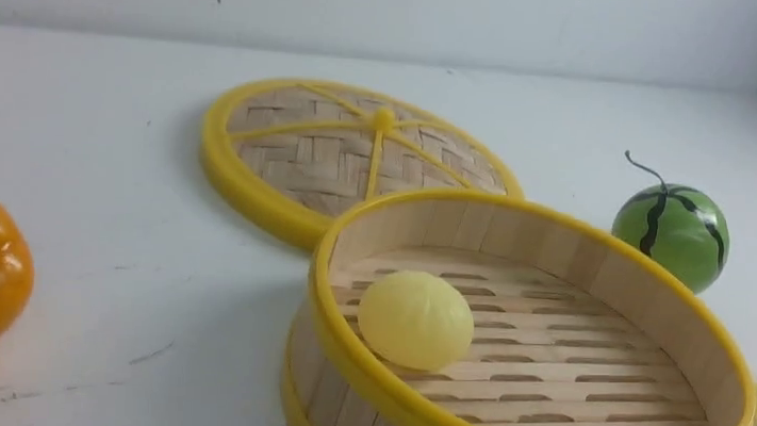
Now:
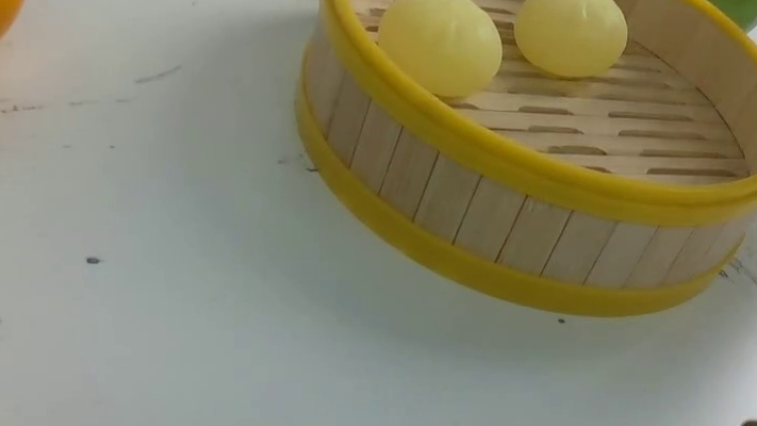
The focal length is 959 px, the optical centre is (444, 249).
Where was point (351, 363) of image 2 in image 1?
out of view
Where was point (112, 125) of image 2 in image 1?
[104, 407]
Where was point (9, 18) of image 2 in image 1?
[15, 314]
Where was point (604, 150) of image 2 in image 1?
[571, 417]
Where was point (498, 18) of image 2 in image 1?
[472, 285]
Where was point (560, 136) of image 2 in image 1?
[530, 405]
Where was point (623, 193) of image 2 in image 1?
out of view
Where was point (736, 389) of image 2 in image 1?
out of view
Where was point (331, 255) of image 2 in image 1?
out of view
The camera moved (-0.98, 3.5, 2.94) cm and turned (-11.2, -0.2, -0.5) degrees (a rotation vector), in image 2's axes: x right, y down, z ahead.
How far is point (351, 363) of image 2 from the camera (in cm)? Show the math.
Match in image 1: out of view, so can't triangulate
Depth: about 33.7 cm
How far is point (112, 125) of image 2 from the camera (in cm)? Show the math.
Match in image 1: (104, 407)
Lens distortion: small
Corrected for the turn = (104, 407) rotated by (11.2, 0.2, 0.5) degrees = (111, 215)
Disparity in y = 215 - 125 = 90 px
Pixels from centre = 215 - 249 = -34 px
Depth = (focal length * move down - pixels from centre * move ahead) / disparity = (959 * 3.5 - (-34) * 2.94) / 90 = (3356.5 - (-99.96)) / 90 = 3456.46 / 90 = 38.4 cm
